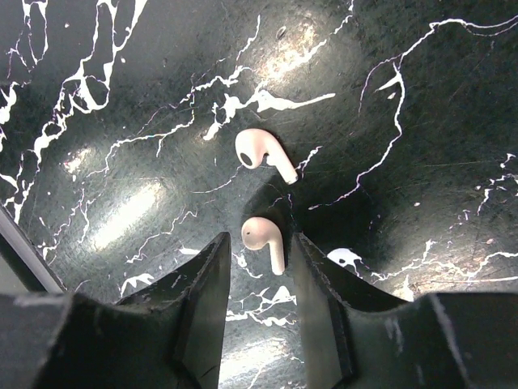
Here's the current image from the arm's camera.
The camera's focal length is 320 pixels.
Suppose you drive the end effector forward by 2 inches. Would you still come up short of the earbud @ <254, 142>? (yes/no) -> No
